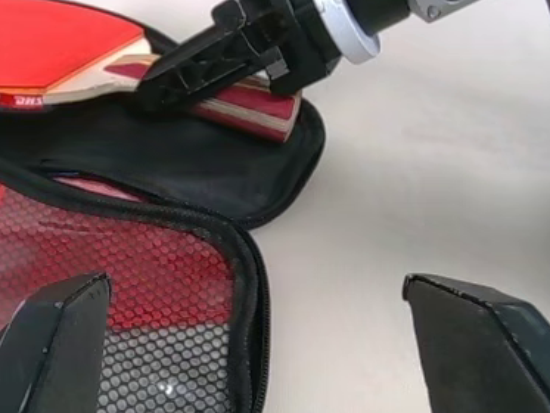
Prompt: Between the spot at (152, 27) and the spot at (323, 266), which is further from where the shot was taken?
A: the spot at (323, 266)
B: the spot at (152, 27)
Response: B

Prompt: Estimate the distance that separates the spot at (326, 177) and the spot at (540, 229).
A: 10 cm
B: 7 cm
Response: A

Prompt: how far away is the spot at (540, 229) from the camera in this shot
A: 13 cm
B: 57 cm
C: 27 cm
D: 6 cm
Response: C

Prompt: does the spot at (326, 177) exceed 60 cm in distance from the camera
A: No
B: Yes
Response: A

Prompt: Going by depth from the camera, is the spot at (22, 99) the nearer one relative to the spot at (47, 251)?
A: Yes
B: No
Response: B

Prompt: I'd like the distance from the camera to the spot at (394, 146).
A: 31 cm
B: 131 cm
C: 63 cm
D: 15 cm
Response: A

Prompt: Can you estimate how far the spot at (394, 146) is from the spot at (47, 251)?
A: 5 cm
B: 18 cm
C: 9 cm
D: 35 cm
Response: B

